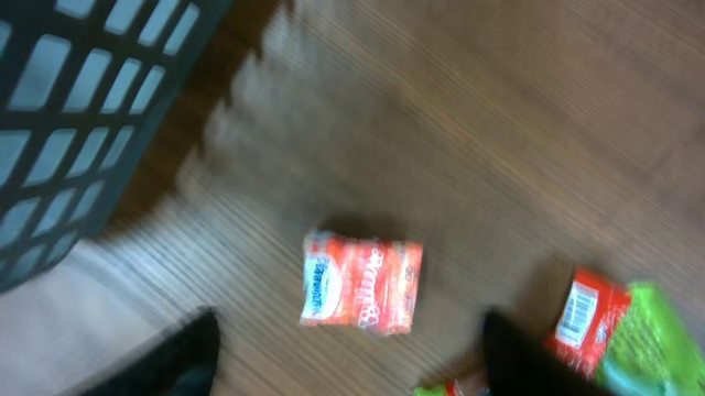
Question: Suppose wrapping paper unrolled sideways across the frame reached the green packet located at 652,364 first and the small red-and-white packet located at 360,273 second. Which edge, right or left, did it start at?
[1] left [2] right
Answer: 2

Question: If the green packet located at 652,364 were pushed directly away from the small red-and-white packet located at 360,273, would it move to the left or right in the image?
[1] right [2] left
Answer: 1

